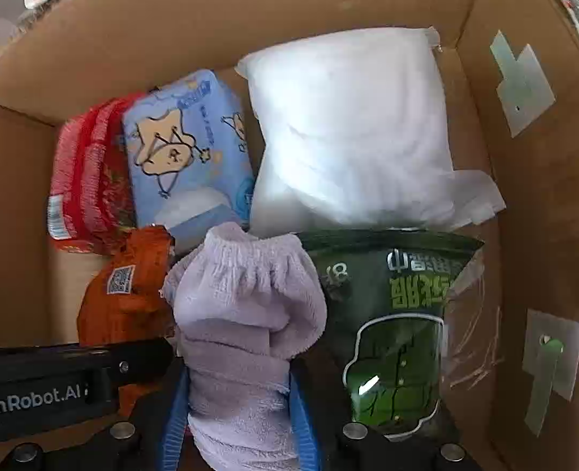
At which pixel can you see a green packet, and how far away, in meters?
(401, 325), 0.120 meters

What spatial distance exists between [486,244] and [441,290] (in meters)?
0.070

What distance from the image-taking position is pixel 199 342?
106 mm

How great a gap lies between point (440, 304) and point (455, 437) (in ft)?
0.270

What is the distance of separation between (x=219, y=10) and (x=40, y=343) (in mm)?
266

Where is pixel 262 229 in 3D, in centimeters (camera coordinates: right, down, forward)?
(-1.2, -0.3, 14.6)

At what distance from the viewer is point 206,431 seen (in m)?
0.099

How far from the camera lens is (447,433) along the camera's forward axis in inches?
4.97

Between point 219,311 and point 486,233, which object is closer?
point 219,311

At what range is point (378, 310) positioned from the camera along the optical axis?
0.125 metres

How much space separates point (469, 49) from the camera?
15.5 centimetres

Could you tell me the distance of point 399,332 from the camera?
120mm

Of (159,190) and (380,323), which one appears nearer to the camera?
(380,323)

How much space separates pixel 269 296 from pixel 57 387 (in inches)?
2.89

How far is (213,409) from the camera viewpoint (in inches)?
3.86

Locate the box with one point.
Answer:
(563, 185)

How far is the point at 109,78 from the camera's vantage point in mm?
185

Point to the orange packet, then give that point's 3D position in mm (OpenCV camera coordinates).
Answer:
[127, 293], at (-73, 25, 135)

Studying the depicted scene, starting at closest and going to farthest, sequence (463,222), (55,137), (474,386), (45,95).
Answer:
(463,222) < (474,386) < (45,95) < (55,137)

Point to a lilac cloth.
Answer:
(245, 325)

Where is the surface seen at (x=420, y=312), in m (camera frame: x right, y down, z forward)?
(0.051, 0.028, 0.118)
